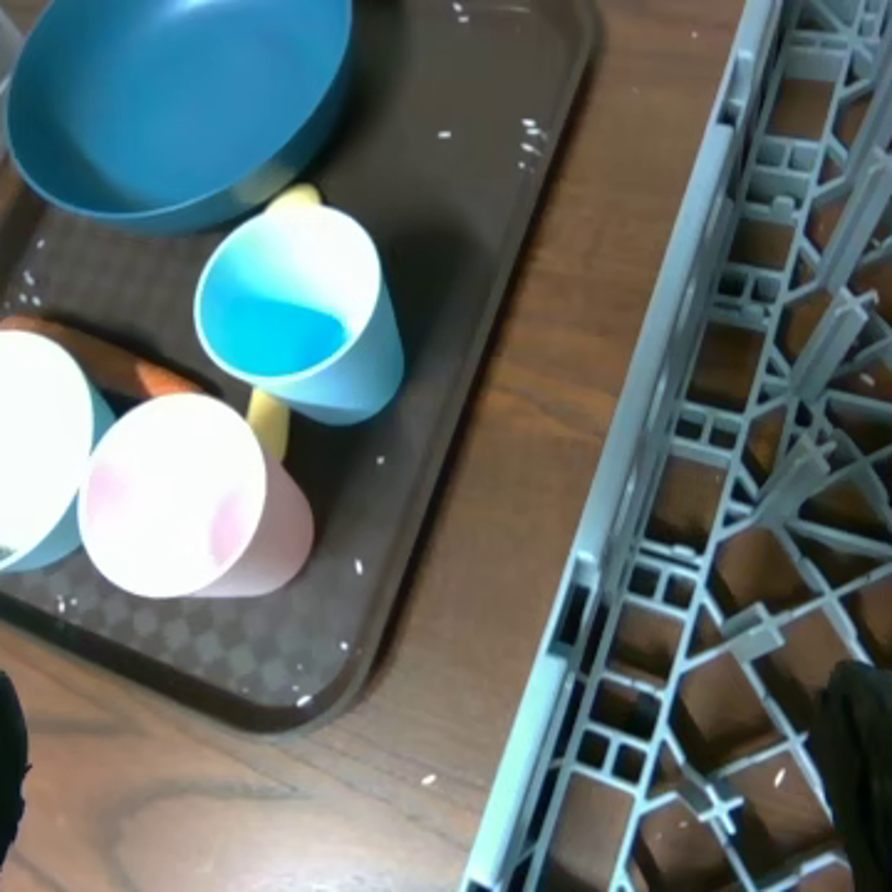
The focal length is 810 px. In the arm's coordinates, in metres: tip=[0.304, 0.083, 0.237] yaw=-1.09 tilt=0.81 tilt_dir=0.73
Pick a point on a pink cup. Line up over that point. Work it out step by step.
Pink cup: pixel (194, 504)
Where the gripper would land: (531, 738)
Offset right in the image ≈ -0.153 m
Offset up in the image ≈ 0.098 m
Image right, in the arm's axes = (cos(yaw), sin(yaw)) = (cos(-1.09), sin(-1.09)) = (0.462, -0.887)
Image up, in the arm's axes = (-sin(yaw), cos(yaw)) = (0.887, 0.462)
Move = offset right · image right + offset up · image up = -0.153 · (0.462, -0.887) + 0.098 · (0.887, 0.462) = (0.016, 0.181) m
New position = tip + move = (0.304, 0.083) + (0.016, 0.181) = (0.320, 0.264) m
Length of the move = √(0.016² + 0.181²) = 0.182 m
Lined up to begin with (within 0.02 m)? 0.182 ≥ 0.02, so no
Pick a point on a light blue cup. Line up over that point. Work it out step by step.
Light blue cup: pixel (1, 405)
Where the gripper would land: (531, 738)
Offset right in the image ≈ -0.270 m
Offset up in the image ≈ 0.158 m
Image right, in the arm's axes = (cos(yaw), sin(yaw)) = (cos(-1.09), sin(-1.09)) = (0.462, -0.887)
Image up, in the arm's axes = (-sin(yaw), cos(yaw)) = (0.887, 0.462)
Move = offset right · image right + offset up · image up = -0.270 · (0.462, -0.887) + 0.158 · (0.887, 0.462) = (0.015, 0.312) m
New position = tip + move = (0.304, 0.083) + (0.015, 0.312) = (0.319, 0.395) m
Length of the move = √(0.015² + 0.312²) = 0.312 m
Lined up to begin with (within 0.02 m)? 0.312 ≥ 0.02, so no
